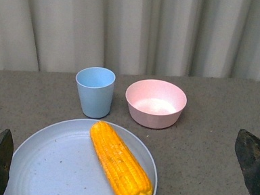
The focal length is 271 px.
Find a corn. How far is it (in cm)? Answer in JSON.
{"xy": [120, 164], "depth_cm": 38.4}
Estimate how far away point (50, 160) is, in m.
0.447
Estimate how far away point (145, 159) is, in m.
0.421
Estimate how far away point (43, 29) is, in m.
0.662
